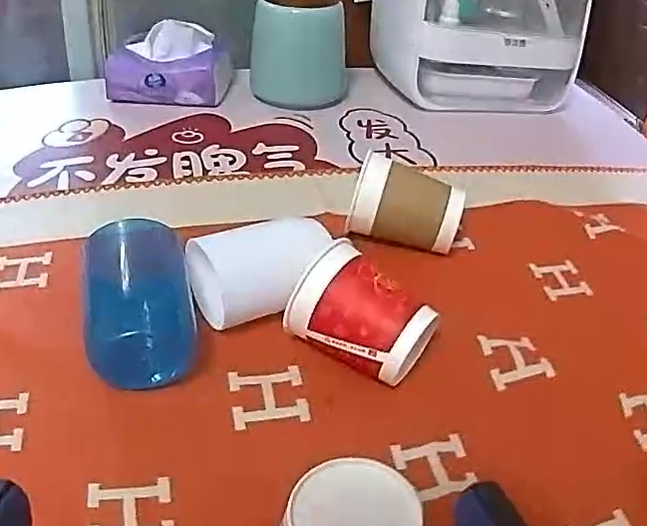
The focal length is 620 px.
Next: the white appliance @ <477, 7> or the red cup @ <362, 321>, which is closer to the camera?
1. the red cup
2. the white appliance
=> 1. the red cup
What's the camera depth reading for the white cup @ <252, 281>?
1. 39.5 centimeters
2. 18.9 centimeters
3. 9.0 centimeters
=> 1. 39.5 centimeters
What distance is the tissue box @ <172, 72> from the camera at?
1. 67.9 centimeters
2. 38.4 centimeters
=> 1. 67.9 centimeters
what's the real distance the tissue box @ <172, 72> to the white cup @ <252, 281>
1. 39.1 centimeters
2. 12.7 centimeters
3. 22.3 centimeters
=> 1. 39.1 centimeters
The brown cup @ <407, 207>: more than 80 centimeters from the lens or not?
1. Yes
2. No
=> 2. No
Quick one: depth of the blue plastic cup @ <138, 311>?
1. 34.8 centimeters
2. 8.5 centimeters
3. 17.2 centimeters
4. 70.5 centimeters
=> 1. 34.8 centimeters
